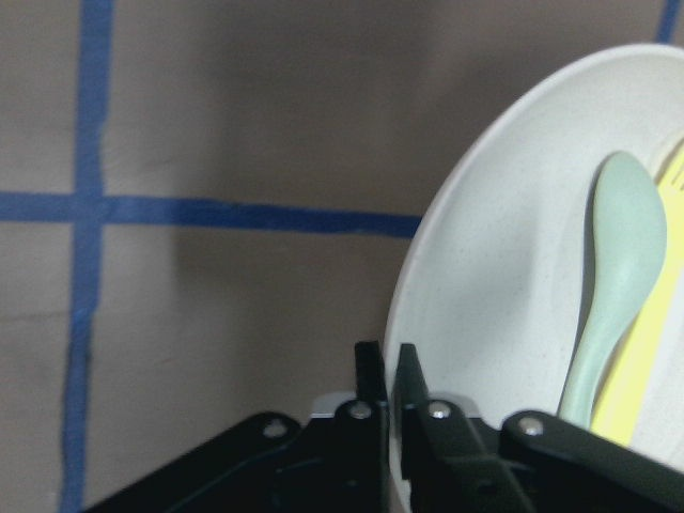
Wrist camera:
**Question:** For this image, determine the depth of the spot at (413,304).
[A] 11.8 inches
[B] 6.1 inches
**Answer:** B

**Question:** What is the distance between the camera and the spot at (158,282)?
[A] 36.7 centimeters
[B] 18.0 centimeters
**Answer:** B

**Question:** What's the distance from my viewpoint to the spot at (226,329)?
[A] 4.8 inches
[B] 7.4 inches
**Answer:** B

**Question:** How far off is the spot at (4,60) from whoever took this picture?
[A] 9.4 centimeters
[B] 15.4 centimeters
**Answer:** B

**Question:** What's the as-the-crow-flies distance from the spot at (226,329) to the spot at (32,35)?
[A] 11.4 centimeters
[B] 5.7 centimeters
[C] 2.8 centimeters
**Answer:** A

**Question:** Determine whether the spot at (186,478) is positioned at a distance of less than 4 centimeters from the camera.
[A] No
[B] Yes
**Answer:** A

